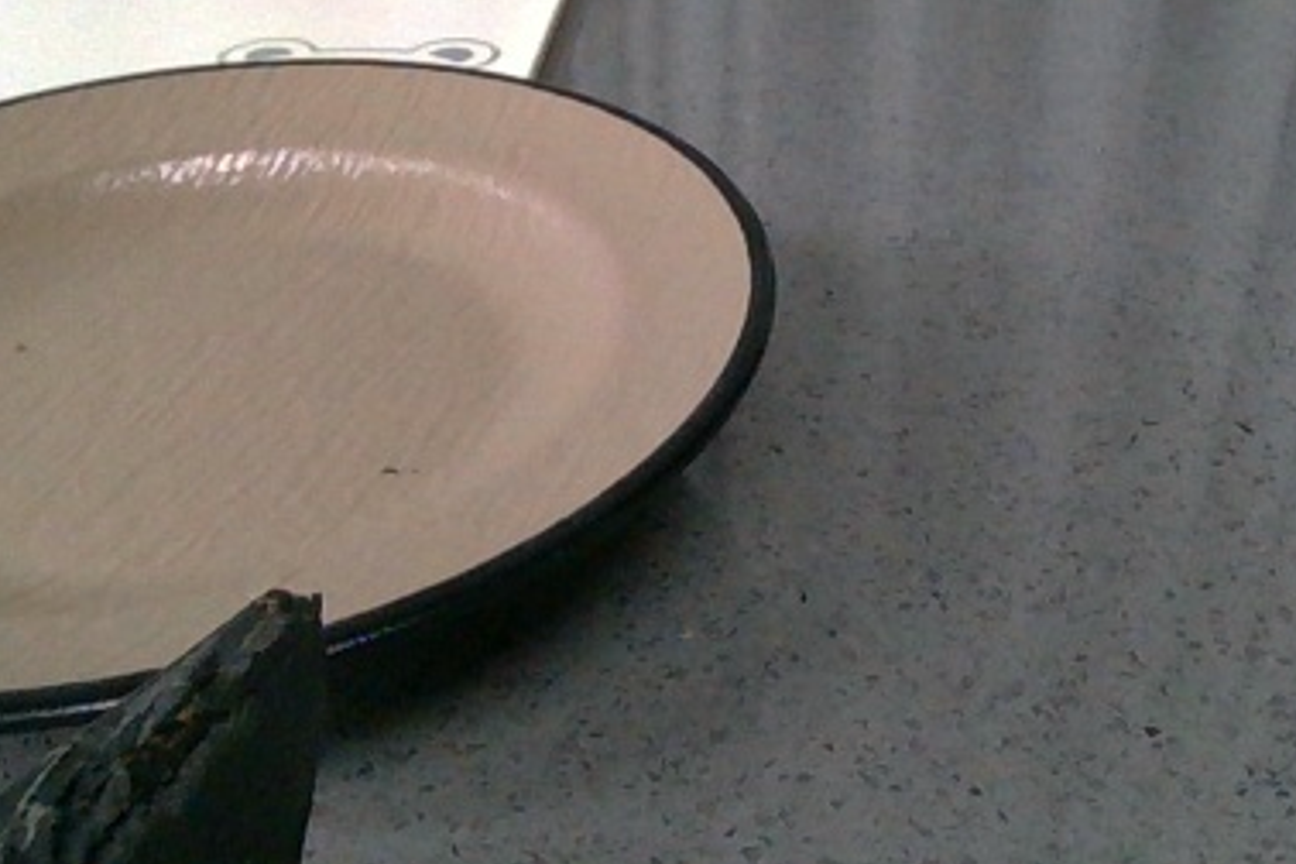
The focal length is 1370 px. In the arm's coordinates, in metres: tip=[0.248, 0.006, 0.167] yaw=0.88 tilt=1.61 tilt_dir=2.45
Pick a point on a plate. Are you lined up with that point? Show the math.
Plate: at (46, 378)
Going straight down, the gripper lands: below the picture
Error right in the picture ≈ -0.158 m
Error up in the picture ≈ 0.171 m
Picture right, in the arm's axes = (cos(yaw), sin(yaw)) = (cos(0.88), sin(0.88)) = (0.637, 0.771)
Picture up, in the arm's axes = (-sin(yaw), cos(yaw)) = (-0.771, 0.637)
Move = error right × picture right + error up × picture up = -0.158 × (0.637, 0.771) + 0.171 × (-0.771, 0.637) = (-0.232, -0.013) m
Target = tip + move = (0.248, 0.006) + (-0.232, -0.013) = (0.016, -0.007) m
Length of the move = √((-0.232)² + (-0.013)²) = 0.232 m
Lined up (within 0.02 m)? 0.232 ≥ 0.02, so no
